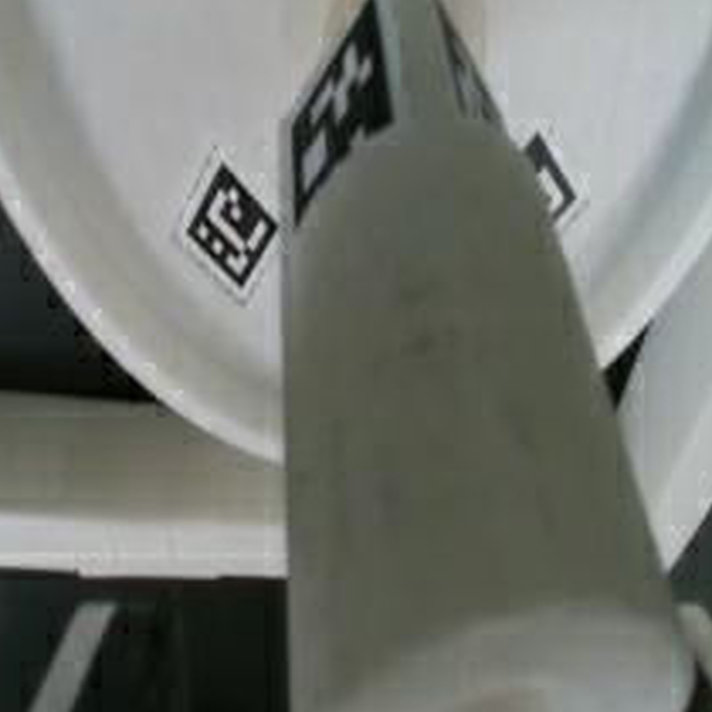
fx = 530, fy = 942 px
Q1. Work out how far the leg located at (442, 425) is from the surface at (591, 150). Tell me briefly.
A1. My estimate is 119 mm.

Q2. I want the one farther from the camera, the leg located at (442, 425) or the disc located at (120, 222). Tell me briefly.
A2. The disc.

Q3. Depth to the surface at (49, 286), please. Tell me briefly.
A3. Roughly 172 mm.

Q4. Estimate the true distance between the disc located at (120, 222) and the surface at (49, 286). Tell me briefly.
A4. The distance is about 34 mm.

Q5. For the surface at (191, 435) and the surface at (591, 150), how much farther from the camera is the first? Tell me briefly.
A5. Just about 36 mm.

Q6. Need depth of the surface at (178, 337) from the camera. Tell me briefly.
A6. Estimated at 171 mm.

Q7. Has the surface at (666, 462) got more than 400 mm of space between it and the camera?
A7. Nope

Q8. Range to the surface at (150, 272)? Tell me briefly.
A8. Approximately 165 mm.

